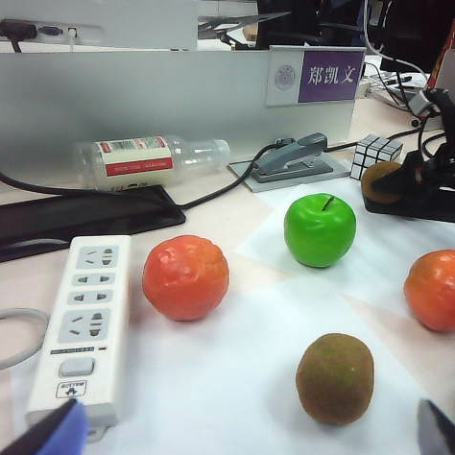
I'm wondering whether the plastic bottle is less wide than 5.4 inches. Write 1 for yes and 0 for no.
1
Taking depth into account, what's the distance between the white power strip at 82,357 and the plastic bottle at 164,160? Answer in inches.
12.1 inches
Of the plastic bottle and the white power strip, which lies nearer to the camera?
the white power strip
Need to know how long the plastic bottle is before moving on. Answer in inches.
7.9 inches
